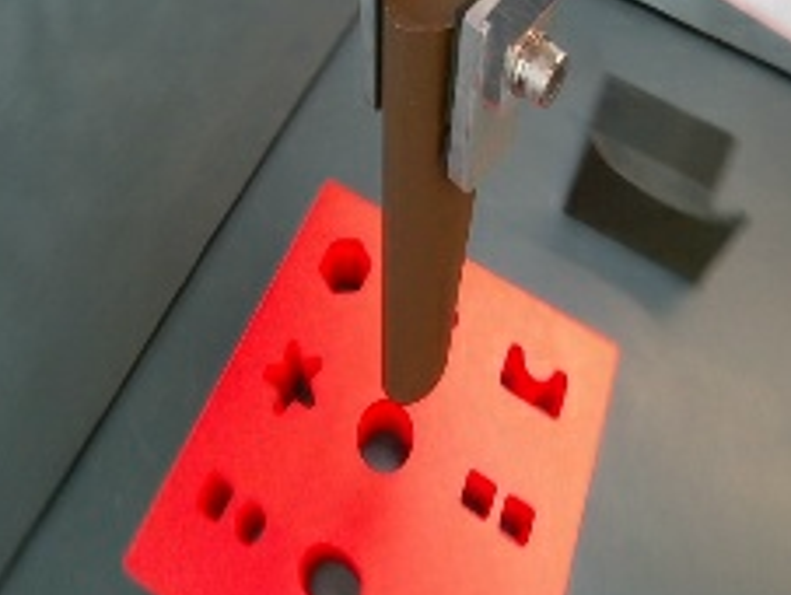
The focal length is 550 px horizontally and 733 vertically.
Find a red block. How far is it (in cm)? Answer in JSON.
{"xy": [467, 544], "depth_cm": 31.4}
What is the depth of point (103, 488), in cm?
36.6
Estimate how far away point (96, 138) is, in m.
0.38
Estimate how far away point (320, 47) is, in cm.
51.8
